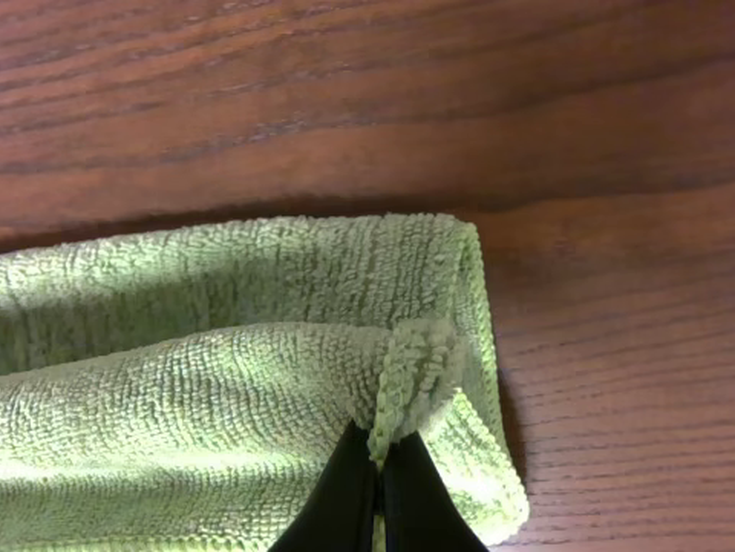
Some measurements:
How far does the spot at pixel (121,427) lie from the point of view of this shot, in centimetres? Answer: roughly 13.7 cm
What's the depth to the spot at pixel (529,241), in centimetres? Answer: roughly 13.6 cm
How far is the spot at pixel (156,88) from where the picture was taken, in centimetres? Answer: roughly 15.3 cm
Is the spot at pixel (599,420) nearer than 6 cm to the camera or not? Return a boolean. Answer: false
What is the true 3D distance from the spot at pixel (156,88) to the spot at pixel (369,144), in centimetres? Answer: roughly 7.0 cm
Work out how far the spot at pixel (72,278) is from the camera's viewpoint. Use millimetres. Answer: roughly 158 mm
